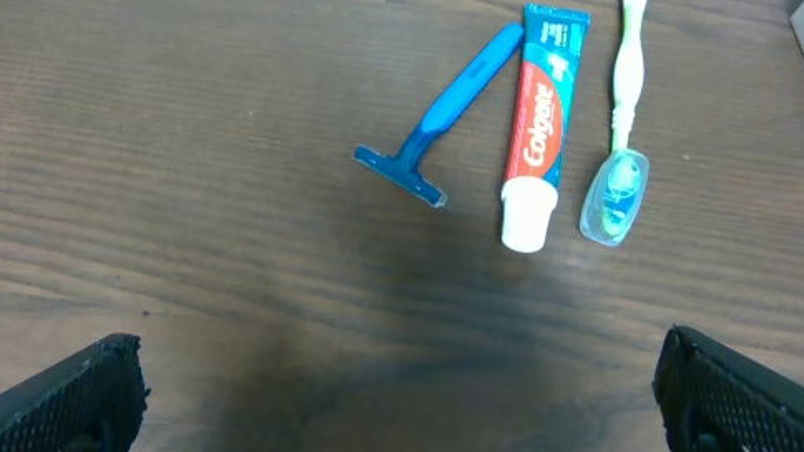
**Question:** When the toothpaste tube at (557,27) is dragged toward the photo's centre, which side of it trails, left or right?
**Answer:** Right

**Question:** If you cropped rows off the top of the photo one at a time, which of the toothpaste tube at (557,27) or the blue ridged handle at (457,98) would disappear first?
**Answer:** The toothpaste tube

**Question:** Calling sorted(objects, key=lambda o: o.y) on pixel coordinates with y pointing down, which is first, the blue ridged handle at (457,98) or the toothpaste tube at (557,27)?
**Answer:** The toothpaste tube

